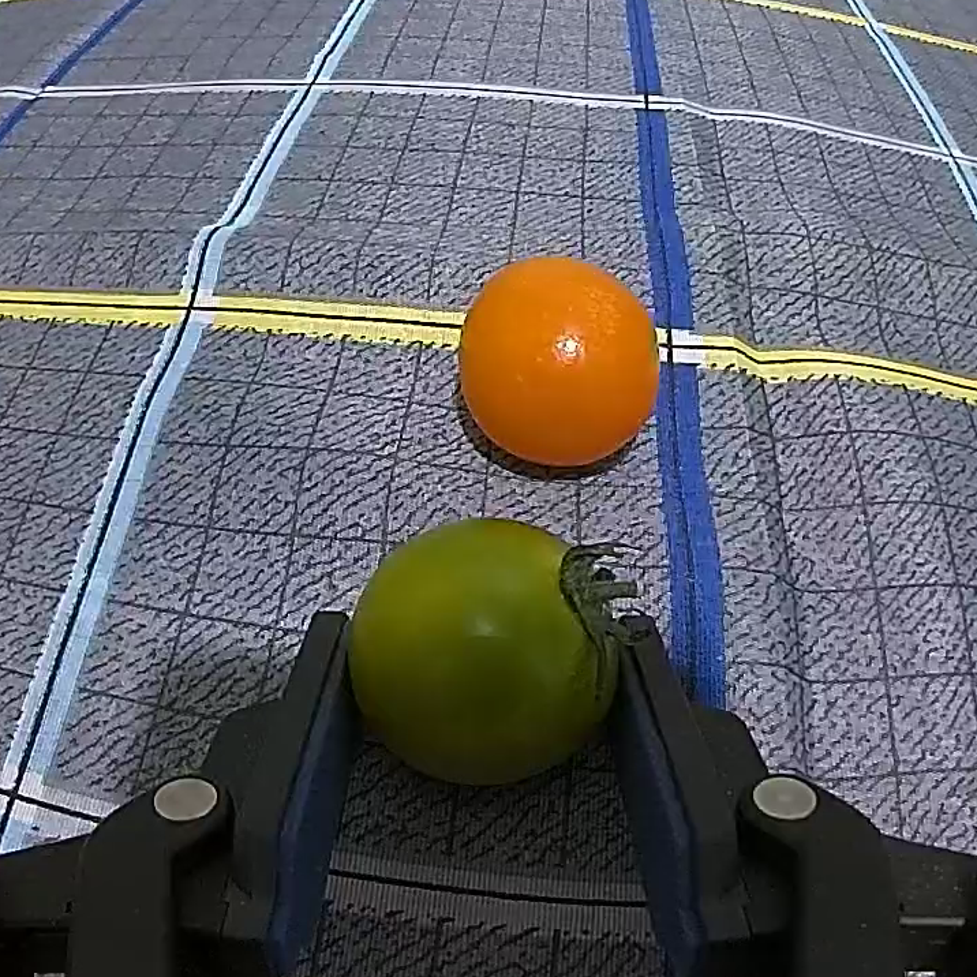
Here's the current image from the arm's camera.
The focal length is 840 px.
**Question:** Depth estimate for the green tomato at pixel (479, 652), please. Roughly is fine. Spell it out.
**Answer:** Four inches.

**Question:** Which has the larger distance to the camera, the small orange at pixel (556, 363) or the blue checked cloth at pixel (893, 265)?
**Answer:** The blue checked cloth.

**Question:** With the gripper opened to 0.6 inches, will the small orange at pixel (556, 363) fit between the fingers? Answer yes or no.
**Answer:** No.

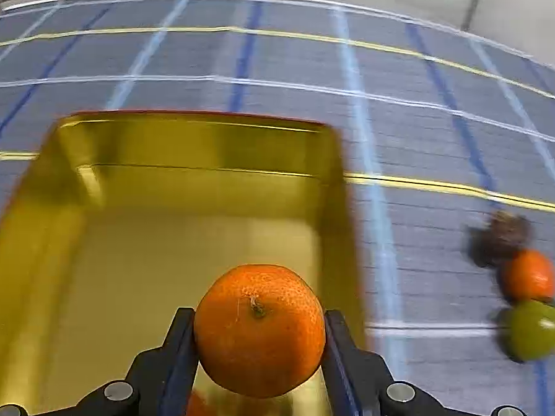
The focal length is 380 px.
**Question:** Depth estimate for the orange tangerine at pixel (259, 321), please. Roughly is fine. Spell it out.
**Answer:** Four inches.

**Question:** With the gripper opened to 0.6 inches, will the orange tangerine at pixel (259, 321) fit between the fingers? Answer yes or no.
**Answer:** No.

